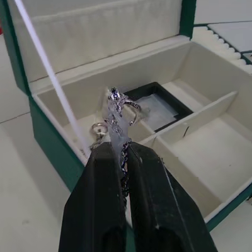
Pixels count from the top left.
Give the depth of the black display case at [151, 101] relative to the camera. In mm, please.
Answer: 299 mm
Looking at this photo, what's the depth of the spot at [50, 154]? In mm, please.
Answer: 222 mm
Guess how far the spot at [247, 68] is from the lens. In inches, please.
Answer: 14.7 in
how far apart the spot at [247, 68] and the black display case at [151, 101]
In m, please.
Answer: 0.171 m
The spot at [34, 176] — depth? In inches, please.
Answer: 8.7 in
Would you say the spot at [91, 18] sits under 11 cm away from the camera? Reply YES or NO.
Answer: NO
